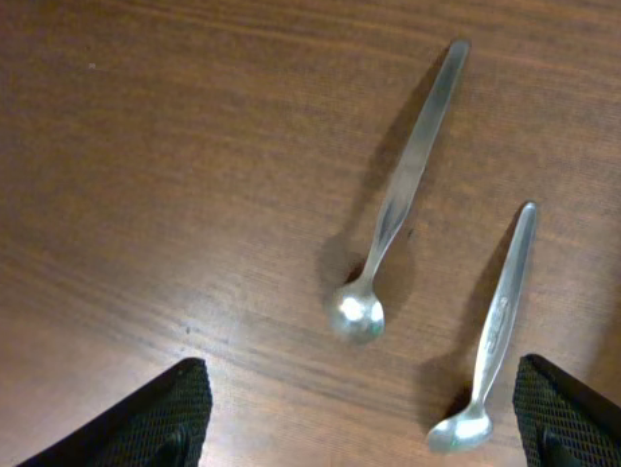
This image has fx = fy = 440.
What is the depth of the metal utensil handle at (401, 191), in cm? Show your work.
Physical size ≈ 10.1 cm
Endpoints: (370, 276), (457, 40)
Apparent size = √((457 − 370)² + (276 − 40)²) = 252 px
Depth = focal length × physical size ÷ apparent size = 440 × 10.1 ÷ 252 = 17.6 cm
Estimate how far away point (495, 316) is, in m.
0.189
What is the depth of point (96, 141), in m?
0.205
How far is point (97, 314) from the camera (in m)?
0.236
